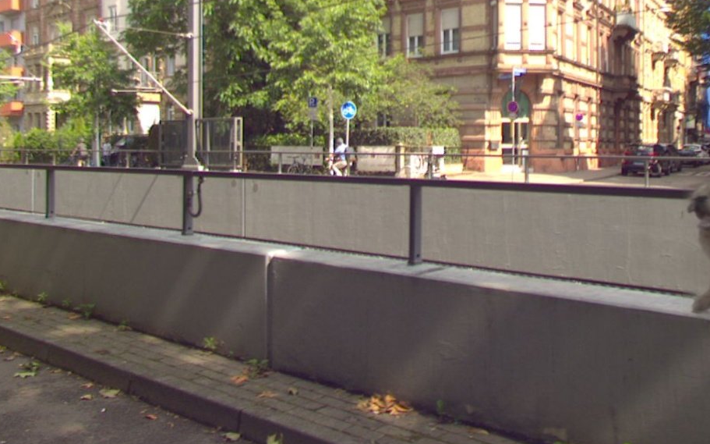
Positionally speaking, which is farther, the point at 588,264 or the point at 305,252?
the point at 305,252

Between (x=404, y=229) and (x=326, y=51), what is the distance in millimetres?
15307

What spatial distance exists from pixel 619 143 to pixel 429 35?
735 inches

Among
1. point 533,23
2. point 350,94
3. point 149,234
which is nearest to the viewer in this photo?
point 149,234

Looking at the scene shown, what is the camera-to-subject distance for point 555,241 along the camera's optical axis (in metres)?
12.1

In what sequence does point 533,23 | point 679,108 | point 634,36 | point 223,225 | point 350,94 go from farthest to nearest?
1. point 679,108
2. point 634,36
3. point 533,23
4. point 350,94
5. point 223,225

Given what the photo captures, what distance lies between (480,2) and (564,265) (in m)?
25.0

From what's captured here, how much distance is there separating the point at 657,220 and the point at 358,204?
572cm

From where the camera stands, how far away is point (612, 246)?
11473 mm

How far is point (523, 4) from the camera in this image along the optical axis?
3355 cm

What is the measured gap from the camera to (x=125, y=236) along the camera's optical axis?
67.1 ft

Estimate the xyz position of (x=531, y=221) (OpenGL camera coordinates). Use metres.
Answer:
(2.83, 0.02, -12.34)

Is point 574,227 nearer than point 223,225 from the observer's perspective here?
Yes

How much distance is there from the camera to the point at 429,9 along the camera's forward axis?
120 ft

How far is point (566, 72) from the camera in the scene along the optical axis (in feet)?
124

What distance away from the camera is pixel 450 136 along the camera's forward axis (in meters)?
34.5

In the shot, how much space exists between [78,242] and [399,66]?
669 inches

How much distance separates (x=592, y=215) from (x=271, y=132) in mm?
28410

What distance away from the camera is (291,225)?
1616cm

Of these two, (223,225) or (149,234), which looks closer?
(223,225)

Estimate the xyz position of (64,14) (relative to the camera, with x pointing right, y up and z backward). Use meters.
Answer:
(-22.68, 15.72, -60.12)

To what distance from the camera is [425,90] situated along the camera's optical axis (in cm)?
3707

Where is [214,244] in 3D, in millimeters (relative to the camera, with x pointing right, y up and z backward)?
(-3159, -474, -17922)
